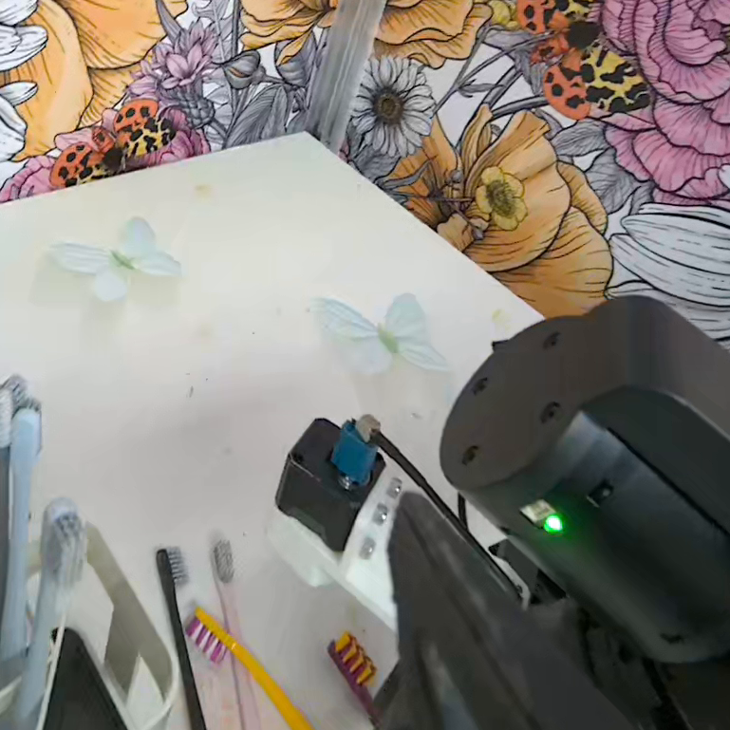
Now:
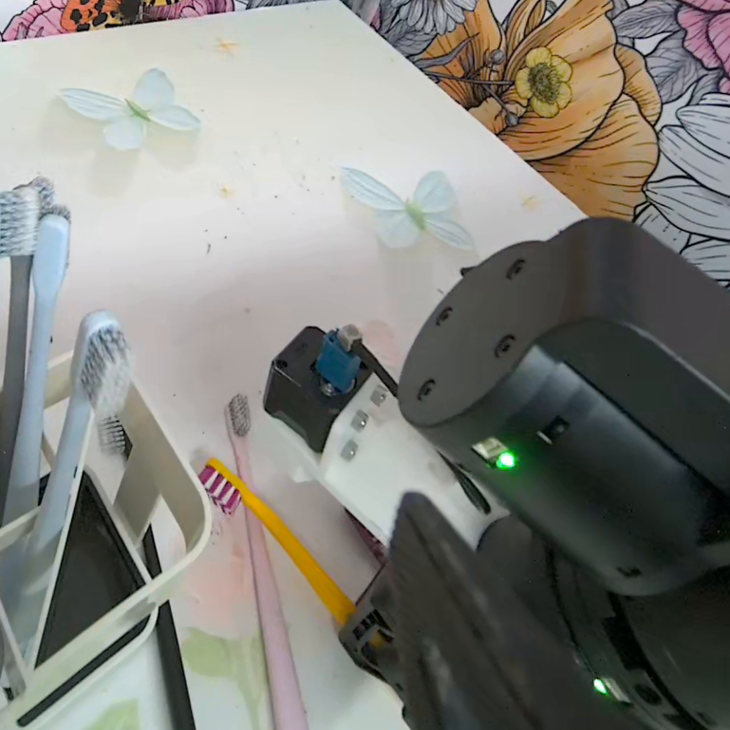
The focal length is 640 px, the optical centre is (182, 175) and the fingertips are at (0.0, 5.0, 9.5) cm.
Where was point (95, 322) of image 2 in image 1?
[55, 510]
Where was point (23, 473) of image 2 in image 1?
[9, 644]
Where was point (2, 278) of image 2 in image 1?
out of view
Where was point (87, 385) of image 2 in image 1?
[52, 566]
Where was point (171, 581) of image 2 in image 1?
out of view
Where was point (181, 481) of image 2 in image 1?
[155, 642]
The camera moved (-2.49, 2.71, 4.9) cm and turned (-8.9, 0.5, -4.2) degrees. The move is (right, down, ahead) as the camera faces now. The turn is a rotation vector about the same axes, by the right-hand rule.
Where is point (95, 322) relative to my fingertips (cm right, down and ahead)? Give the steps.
Match in image 1: (55, 510)
Lens distortion: small, but non-square pixels can throw off triangulation
Depth by eye ≈ 15.6 cm
Right of the camera ≈ -2.1 cm
Down from the camera ≈ 3.3 cm
Offset = (right, down, depth) - fingertips = (-2.1, 3.3, 15.6) - (0.0, 5.0, 9.5) = (-2.1, -1.7, 6.1) cm
Between the fingers? no
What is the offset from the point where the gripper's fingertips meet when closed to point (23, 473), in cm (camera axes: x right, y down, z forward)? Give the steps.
Match in image 1: (9, 644)
Lens distortion: small
With the camera's turn undone = (9, 644) rotated by (8.9, -0.5, 4.2) degrees = (-8, 494)
Disparity in x = -8 - 23 = -31 px
Pixels from centre = -8 - 182 = -190 px
Depth = (focal length * move right - pixels from centre * move ahead) / disparity = (640 * (-2.49) - (-190) * 4.9) / (-31) = (-1593.6 - (-931)) / (-31) = -662.6 / (-31) = 21.4 cm
Right of the camera ≈ -5.3 cm
Down from the camera ≈ 9.3 cm
Offset = (right, down, depth) - fingertips = (-5.3, 9.3, 21.4) - (0.0, 5.0, 9.5) = (-5.3, 4.3, 11.9) cm
Between the fingers? no
